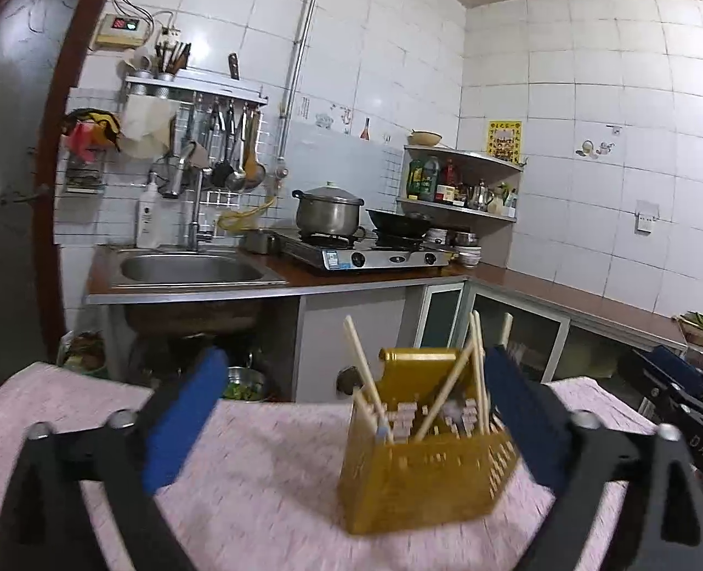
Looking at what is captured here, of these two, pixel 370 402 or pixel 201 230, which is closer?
pixel 370 402

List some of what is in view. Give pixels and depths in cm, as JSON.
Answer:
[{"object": "yellow wall sign", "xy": [504, 141], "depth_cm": 188.0}, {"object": "stove", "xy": [334, 260], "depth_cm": 111.7}, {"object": "pink-clothed worktop", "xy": [255, 529], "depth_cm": 23.6}]

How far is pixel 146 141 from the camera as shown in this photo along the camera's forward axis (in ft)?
2.999

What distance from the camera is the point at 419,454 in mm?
227

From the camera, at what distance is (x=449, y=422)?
29.3 cm

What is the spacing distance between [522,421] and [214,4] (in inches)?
63.42

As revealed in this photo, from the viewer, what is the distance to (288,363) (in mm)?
1087

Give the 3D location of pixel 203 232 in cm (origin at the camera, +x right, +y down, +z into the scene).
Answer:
(-54.9, -18.9, 116.6)

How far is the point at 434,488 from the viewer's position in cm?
24.3

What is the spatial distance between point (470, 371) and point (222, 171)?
1149mm

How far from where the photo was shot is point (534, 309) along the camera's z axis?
51.24 inches

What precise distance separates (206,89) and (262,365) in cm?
107.6

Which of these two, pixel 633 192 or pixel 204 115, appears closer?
pixel 204 115

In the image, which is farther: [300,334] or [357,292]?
[357,292]

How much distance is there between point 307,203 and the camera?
47.59 inches

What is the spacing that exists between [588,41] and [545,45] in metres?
0.312

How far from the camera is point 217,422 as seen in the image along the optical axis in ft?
1.222

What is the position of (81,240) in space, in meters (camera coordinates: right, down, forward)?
(-1.020, -0.144, 0.972)
